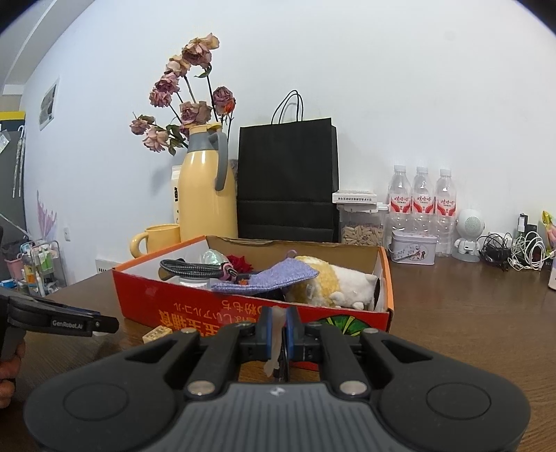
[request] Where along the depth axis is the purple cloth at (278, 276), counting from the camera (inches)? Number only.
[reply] 9.7
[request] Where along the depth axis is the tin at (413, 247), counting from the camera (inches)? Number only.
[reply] 20.6
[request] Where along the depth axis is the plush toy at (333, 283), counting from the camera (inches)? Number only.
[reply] 10.1
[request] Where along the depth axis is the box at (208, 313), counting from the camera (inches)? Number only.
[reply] 9.5
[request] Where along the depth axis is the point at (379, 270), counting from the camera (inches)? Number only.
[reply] 12.8
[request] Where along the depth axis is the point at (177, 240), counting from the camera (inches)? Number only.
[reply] 23.4
